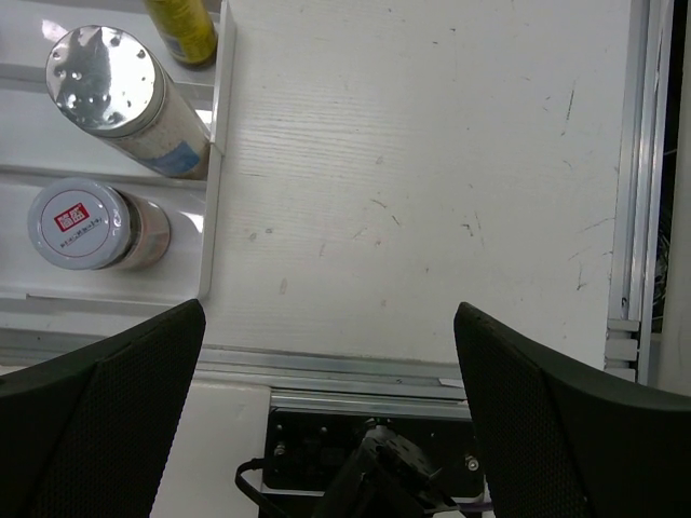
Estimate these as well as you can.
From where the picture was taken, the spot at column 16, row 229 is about 36 centimeters away.
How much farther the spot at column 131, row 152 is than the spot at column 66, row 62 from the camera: 4 centimeters.
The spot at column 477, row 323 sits 12 centimeters from the camera.
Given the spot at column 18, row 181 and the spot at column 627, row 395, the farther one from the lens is the spot at column 18, row 181.
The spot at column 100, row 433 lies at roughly 9 centimeters from the camera.
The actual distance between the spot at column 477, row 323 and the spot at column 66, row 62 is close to 24 centimeters.
